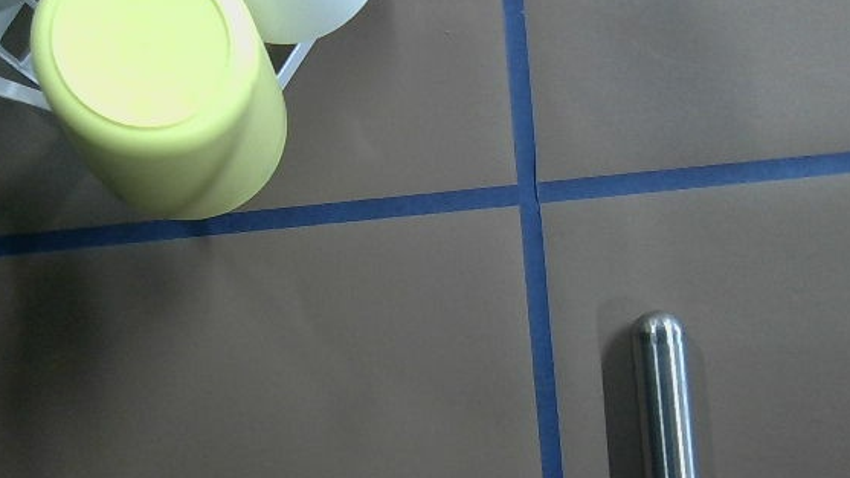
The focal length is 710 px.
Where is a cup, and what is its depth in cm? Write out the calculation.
Position in the image: (153, 66)
Edge pixels: (63, 126), (256, 35)
Apparent span = √((256 - 63)² + (126 - 35)²) = 213 px
True span ≈ 5.5 cm
Depth = focal length · true span / apparent span = 710 · 5.5 / 213 = 18.3 cm
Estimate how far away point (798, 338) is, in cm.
33.0
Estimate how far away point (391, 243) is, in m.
0.337
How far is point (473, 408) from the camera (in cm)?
33.9
